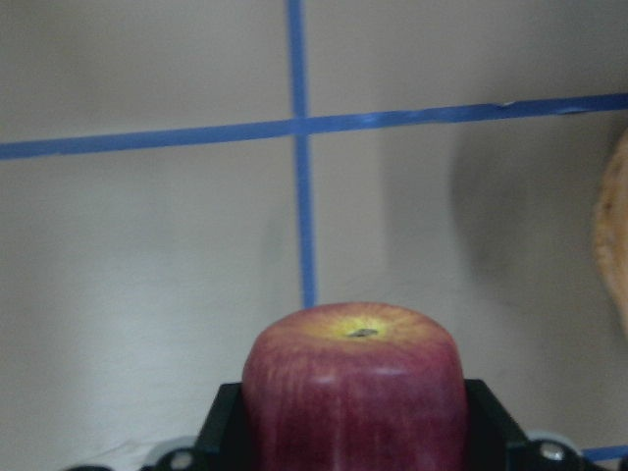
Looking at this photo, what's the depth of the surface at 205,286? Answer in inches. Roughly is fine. The surface at 205,286 sits about 11 inches away.
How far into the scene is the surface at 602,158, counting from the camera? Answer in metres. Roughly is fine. Around 0.29 metres.
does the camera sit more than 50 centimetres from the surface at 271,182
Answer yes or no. No.
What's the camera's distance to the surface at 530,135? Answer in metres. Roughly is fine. Estimated at 0.28 metres.
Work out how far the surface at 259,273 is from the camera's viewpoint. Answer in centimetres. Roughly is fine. The surface at 259,273 sits about 29 centimetres away.
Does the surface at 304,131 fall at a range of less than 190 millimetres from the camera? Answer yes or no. No.
